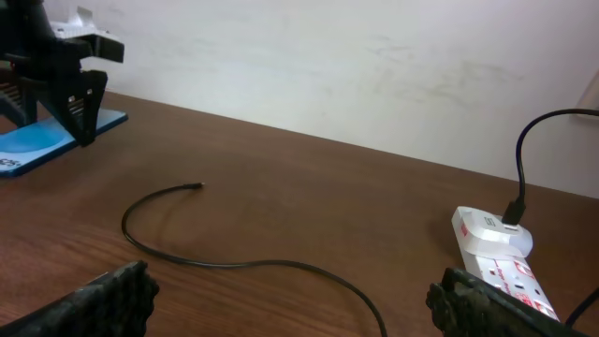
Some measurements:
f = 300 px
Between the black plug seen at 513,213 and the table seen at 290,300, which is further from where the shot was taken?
black plug
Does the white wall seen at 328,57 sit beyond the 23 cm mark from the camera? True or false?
true
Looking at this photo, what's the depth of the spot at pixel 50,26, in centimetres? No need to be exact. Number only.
28
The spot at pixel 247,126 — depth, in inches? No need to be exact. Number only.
25
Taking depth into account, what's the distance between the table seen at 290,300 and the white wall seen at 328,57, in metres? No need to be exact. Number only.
0.43
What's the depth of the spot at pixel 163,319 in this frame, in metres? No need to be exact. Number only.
0.25
